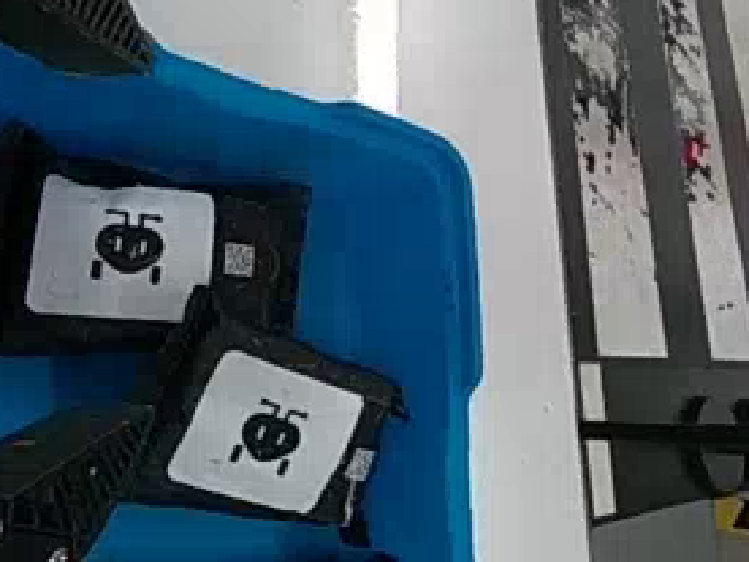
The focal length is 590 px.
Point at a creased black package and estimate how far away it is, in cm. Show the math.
Position in the image: (264, 449)
Opposite edges: (254, 515), (291, 340)
Span in pixels = sqrt((291 - 254)^2 + (515 - 340)^2) = 179 px
Physical span: about 7.4 cm
Distance from the camera = focal length * physical span / span in pixels = 590 * 7.4 / 179 = 24.4 cm
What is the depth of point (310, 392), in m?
0.25
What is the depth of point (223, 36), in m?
0.32
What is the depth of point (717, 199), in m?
2.48
